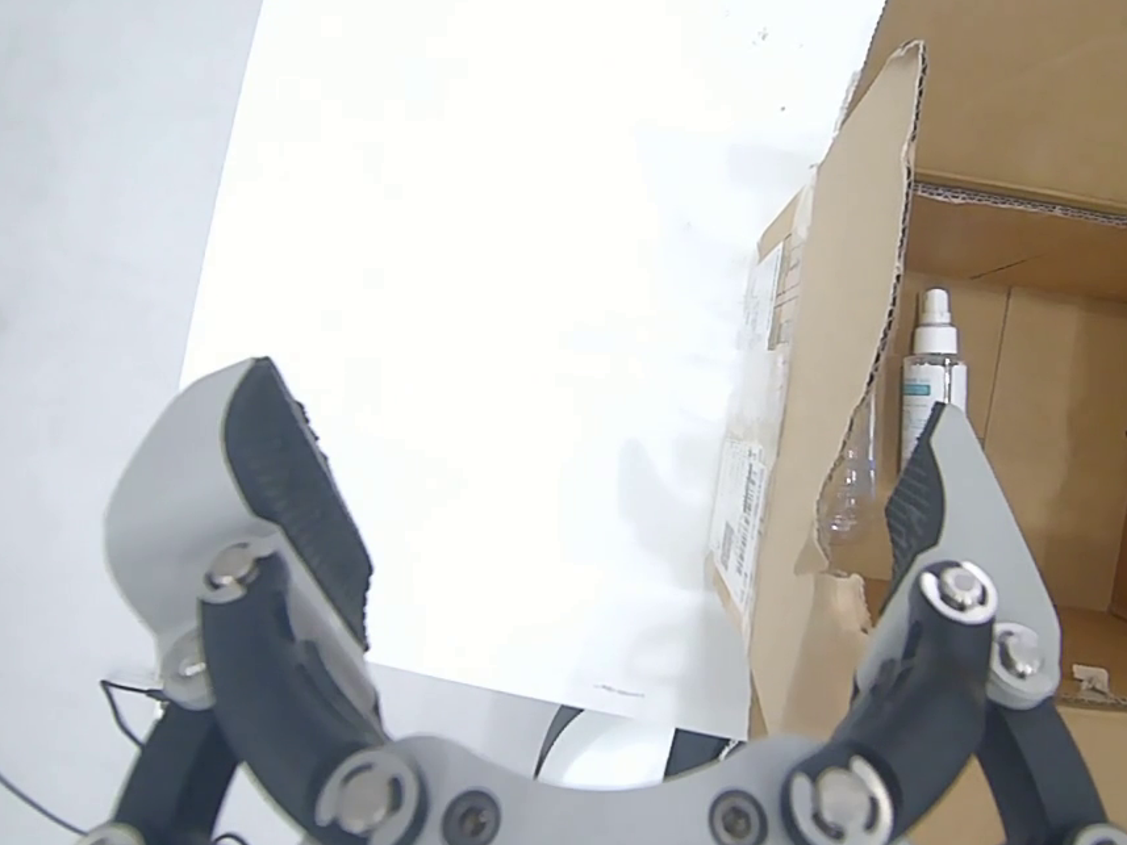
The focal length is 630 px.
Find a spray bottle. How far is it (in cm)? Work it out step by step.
Position in the image: (931, 375)
Edge pixels: (902, 377), (966, 379)
Apparent size = sqrt((966 - 902)**2 + (379 - 377)**2) = 64 px
True size ~ 4.0 cm
Depth = focal length * true size / apparent size = 630 * 4.0 / 64 = 39.4 cm
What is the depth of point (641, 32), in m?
0.449
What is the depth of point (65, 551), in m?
1.067
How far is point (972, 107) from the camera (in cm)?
26.1
